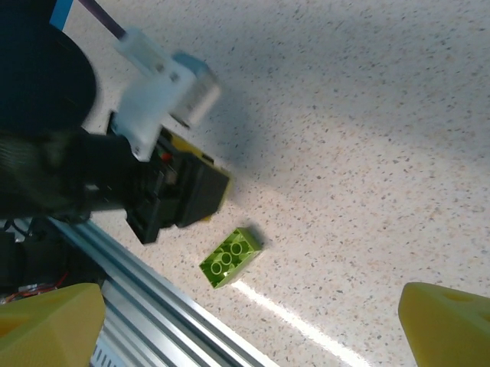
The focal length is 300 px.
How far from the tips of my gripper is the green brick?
Roughly 22.9 cm.
